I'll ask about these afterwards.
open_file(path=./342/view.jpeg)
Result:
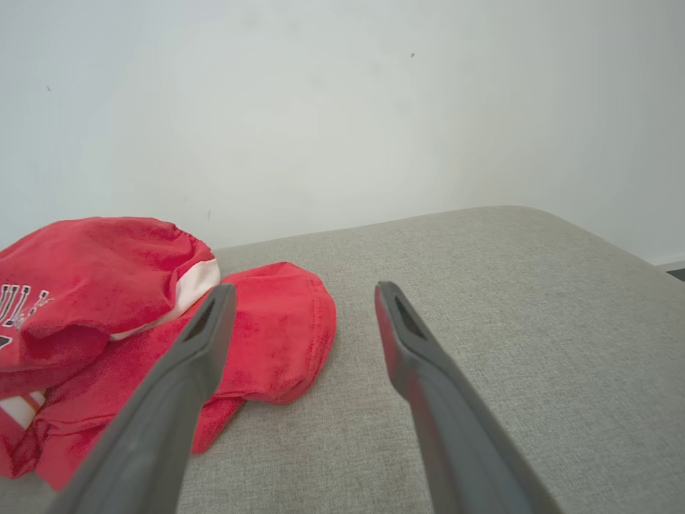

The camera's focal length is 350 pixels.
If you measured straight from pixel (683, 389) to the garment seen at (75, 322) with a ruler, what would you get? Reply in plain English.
My estimate is 347 millimeters.
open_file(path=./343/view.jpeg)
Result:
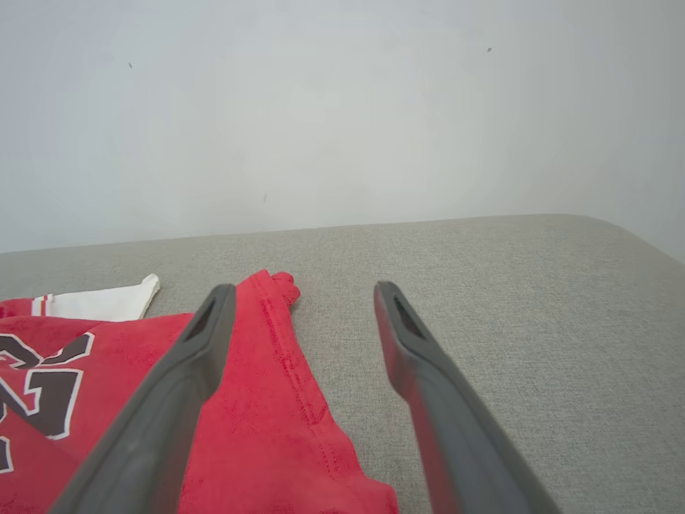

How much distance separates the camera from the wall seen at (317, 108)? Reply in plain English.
596 millimeters or so.
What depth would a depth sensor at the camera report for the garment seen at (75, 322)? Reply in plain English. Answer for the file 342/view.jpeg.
The garment seen at (75, 322) sits about 164 millimeters away.
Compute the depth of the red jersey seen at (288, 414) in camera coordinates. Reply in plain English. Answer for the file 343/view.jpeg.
I'd estimate 206 millimeters.
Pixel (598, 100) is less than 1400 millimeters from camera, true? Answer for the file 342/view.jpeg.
yep
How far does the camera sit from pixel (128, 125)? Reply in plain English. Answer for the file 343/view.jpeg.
Pixel (128, 125) sits about 611 millimeters away.
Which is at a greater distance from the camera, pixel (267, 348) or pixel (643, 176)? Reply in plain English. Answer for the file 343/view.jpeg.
Pixel (643, 176).
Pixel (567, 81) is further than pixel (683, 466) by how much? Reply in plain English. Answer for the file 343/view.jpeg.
That's about 394 millimeters.
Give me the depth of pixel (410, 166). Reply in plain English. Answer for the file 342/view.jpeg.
Pixel (410, 166) sits about 639 millimeters away.
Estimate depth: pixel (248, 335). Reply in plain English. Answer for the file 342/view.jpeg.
The camera is 211 millimeters from pixel (248, 335).
